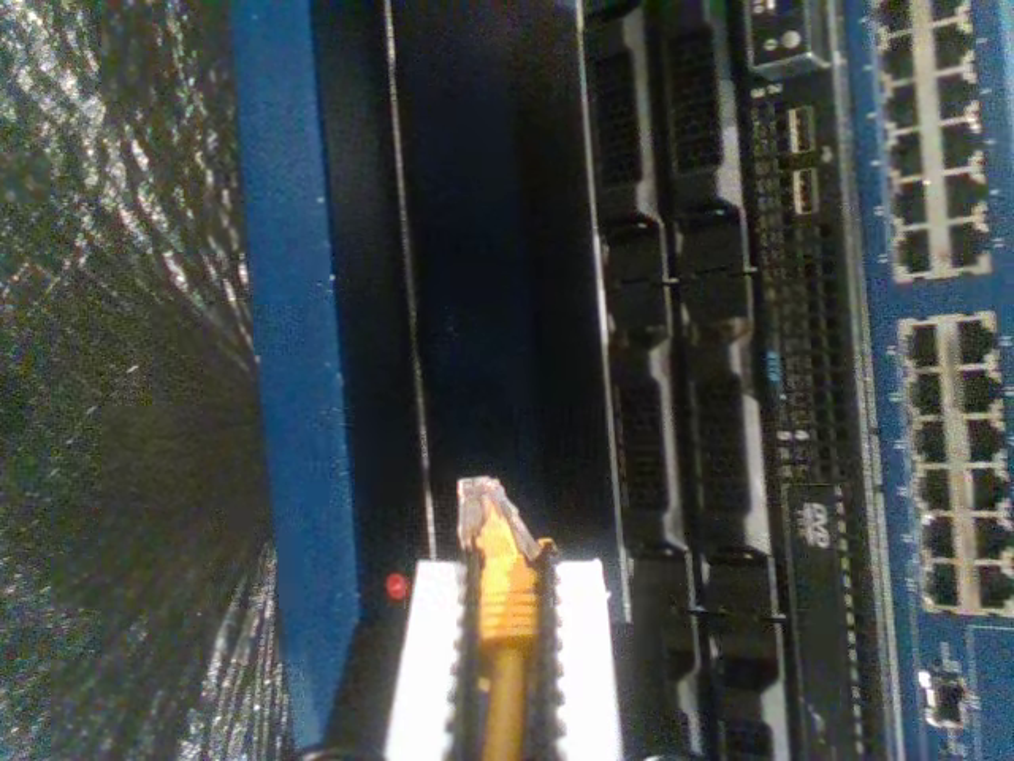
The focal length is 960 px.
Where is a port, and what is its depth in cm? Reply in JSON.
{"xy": [800, 118], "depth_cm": 29.3}
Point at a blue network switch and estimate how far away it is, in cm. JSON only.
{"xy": [930, 67], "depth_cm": 28.0}
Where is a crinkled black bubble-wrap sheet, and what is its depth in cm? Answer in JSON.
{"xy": [138, 625], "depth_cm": 29.4}
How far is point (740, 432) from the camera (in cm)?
30.5
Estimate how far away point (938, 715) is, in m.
0.290
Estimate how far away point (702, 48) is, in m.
0.304
